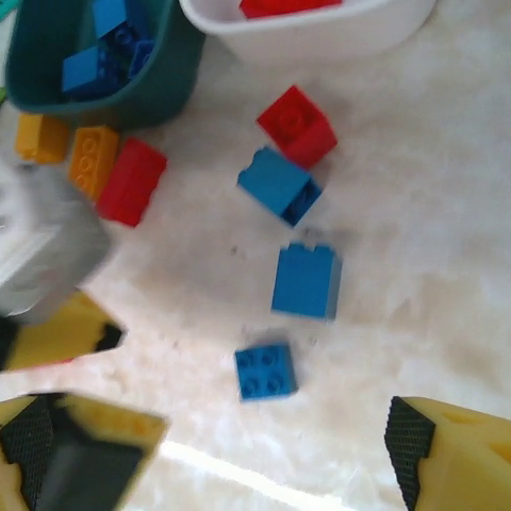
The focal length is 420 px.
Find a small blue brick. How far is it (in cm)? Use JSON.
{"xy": [265, 372], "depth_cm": 25.4}
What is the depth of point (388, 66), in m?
0.270
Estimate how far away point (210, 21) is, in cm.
25.8
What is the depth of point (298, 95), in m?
0.250
